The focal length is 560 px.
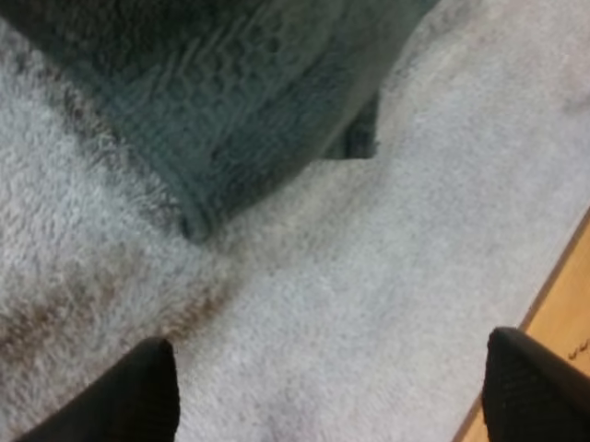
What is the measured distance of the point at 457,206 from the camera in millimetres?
244

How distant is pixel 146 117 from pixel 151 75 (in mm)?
10

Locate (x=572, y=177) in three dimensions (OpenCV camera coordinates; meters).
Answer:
(0.144, -0.029, 0.308)

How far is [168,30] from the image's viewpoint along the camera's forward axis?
0.13 metres

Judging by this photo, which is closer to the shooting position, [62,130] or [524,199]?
[62,130]

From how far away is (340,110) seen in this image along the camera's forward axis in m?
0.17

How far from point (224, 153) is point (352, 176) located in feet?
0.23

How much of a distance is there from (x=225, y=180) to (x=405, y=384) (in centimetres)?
12.7

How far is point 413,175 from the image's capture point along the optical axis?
224 millimetres

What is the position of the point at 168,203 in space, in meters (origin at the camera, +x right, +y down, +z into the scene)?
(-0.039, -0.008, 0.158)

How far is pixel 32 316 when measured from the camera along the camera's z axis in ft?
0.45

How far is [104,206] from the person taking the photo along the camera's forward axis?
0.15m

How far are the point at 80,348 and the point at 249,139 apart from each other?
0.226 feet

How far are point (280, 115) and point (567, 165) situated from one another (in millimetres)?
213

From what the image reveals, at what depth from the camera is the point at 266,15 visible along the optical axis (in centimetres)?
13.7

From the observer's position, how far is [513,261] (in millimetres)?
276

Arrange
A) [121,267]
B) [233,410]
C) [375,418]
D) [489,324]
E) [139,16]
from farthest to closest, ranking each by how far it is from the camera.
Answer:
[489,324], [375,418], [233,410], [121,267], [139,16]

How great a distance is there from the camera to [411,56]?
0.717ft

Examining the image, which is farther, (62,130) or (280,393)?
(280,393)

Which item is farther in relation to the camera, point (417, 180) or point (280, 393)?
point (417, 180)

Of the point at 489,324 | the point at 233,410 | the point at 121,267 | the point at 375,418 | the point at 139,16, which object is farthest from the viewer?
the point at 489,324

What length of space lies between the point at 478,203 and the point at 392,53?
9.1cm

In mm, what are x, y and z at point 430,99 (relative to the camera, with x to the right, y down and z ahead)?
(50, -53, 228)
